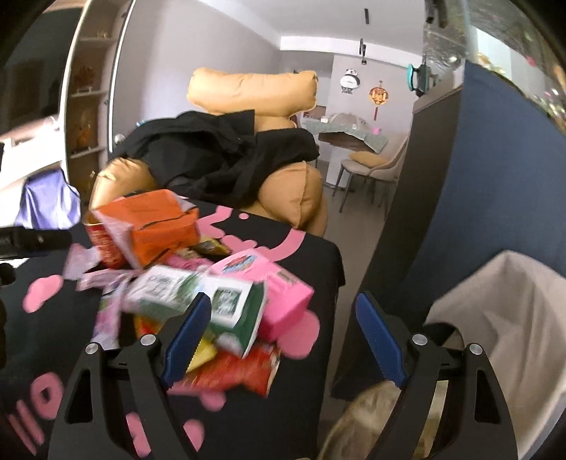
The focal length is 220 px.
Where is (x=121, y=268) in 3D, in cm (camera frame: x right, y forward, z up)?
(-24.8, 26.5, -4.6)

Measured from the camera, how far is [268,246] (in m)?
0.396

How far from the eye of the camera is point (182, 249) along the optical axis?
0.953 ft

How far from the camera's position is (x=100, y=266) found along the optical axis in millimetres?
252

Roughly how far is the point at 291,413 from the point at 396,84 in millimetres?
4611

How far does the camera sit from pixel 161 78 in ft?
5.179

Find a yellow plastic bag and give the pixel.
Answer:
[368, 425]

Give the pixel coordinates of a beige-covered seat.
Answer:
[513, 318]

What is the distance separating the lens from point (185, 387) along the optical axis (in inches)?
6.28

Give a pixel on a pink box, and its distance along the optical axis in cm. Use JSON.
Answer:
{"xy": [272, 286], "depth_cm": 24.0}

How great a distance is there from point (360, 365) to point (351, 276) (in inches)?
32.86

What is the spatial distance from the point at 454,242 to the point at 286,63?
5.188 meters

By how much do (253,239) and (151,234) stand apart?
0.667 feet

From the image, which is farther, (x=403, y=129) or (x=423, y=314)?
(x=403, y=129)

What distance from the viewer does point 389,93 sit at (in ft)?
10.055

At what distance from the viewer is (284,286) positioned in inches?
9.62

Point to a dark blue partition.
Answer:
(495,194)

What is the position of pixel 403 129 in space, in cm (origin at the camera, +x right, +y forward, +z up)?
(221.8, 325.3, 202.3)

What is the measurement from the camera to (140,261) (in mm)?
224

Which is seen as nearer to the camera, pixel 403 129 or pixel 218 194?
pixel 218 194

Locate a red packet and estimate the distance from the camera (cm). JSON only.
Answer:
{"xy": [241, 372], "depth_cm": 16.9}

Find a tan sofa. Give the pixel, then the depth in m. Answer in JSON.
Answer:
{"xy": [248, 88], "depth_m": 0.826}

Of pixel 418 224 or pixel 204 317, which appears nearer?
pixel 204 317
